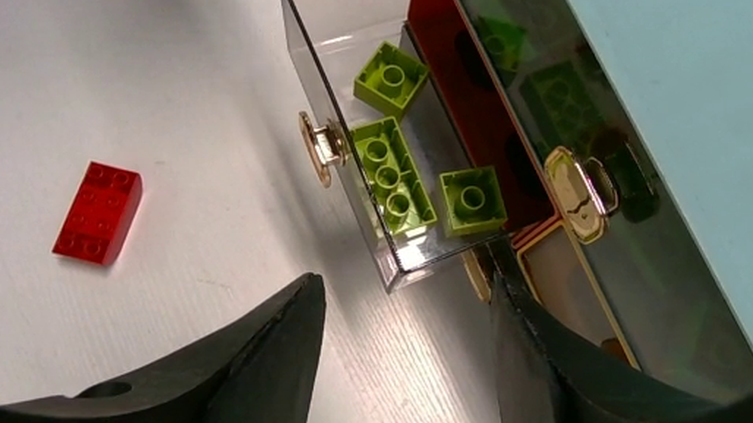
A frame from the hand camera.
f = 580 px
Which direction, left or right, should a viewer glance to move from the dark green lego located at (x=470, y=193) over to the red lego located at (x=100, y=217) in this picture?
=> left
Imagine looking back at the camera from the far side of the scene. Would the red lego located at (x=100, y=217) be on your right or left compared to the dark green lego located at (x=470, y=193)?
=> right
